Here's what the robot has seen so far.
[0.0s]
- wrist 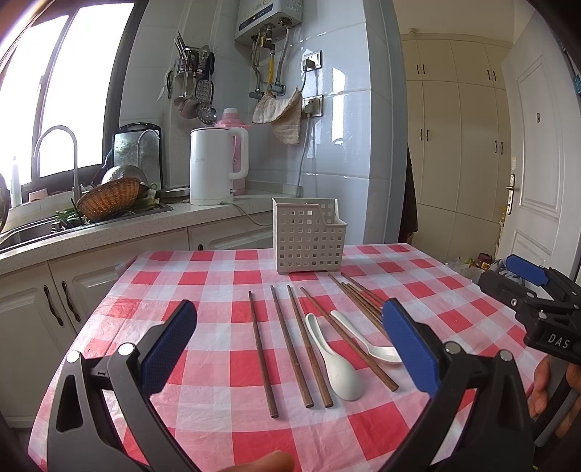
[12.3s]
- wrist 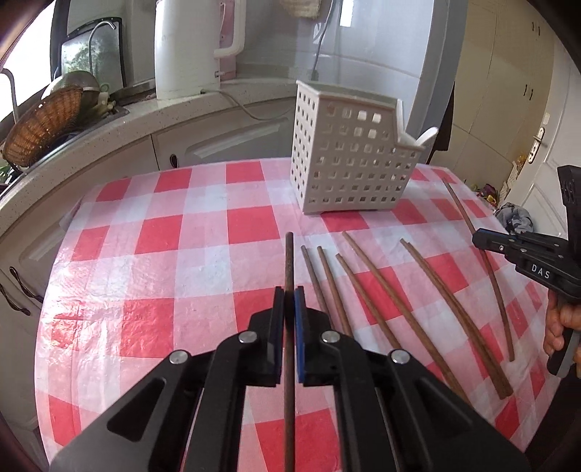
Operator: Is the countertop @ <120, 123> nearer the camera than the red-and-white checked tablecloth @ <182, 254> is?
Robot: nope
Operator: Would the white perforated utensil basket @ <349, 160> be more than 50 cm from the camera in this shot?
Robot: nope
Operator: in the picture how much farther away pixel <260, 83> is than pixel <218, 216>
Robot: roughly 19.3 cm
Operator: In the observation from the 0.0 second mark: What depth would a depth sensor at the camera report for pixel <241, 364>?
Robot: roughly 23.2 cm
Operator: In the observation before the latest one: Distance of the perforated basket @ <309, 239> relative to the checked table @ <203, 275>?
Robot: roughly 22.9 cm
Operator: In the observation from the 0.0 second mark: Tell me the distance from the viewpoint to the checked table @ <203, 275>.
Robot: roughly 43.7 cm
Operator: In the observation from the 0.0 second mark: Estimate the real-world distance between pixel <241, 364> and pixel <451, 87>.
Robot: roughly 273.8 cm
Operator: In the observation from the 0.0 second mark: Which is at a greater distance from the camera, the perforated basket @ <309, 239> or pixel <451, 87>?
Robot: pixel <451, 87>
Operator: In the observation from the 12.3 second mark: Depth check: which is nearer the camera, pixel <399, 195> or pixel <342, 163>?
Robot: pixel <342, 163>
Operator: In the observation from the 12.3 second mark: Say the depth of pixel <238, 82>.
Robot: roughly 46.4 cm
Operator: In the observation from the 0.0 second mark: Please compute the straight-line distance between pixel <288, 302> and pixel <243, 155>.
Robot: roughly 49.7 cm
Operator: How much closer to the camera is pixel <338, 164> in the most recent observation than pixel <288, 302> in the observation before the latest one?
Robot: 14.1 cm
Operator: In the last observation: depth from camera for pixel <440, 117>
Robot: roughly 50.4 cm
